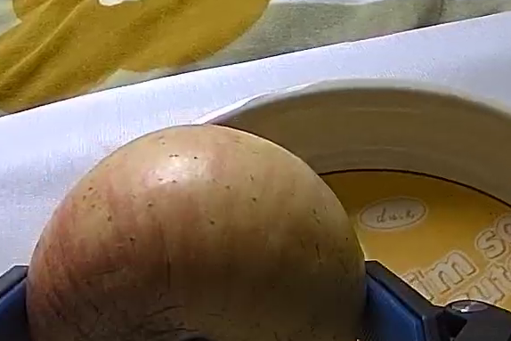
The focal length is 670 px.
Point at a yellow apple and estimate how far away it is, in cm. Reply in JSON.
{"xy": [199, 292], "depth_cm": 10.9}
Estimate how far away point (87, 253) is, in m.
0.114
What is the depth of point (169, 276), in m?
0.109
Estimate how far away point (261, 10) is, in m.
0.535
